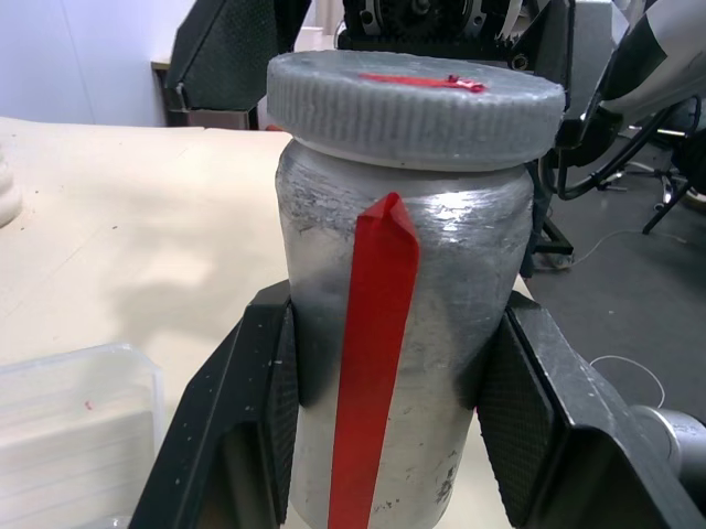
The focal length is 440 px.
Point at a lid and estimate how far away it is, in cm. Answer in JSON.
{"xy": [414, 106], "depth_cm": 5.6}
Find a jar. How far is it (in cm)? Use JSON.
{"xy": [396, 365], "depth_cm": 7.1}
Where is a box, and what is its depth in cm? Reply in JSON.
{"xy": [65, 424], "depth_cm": 24.8}
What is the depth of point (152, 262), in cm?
37.9
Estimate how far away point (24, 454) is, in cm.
23.4
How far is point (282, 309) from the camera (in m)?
0.078
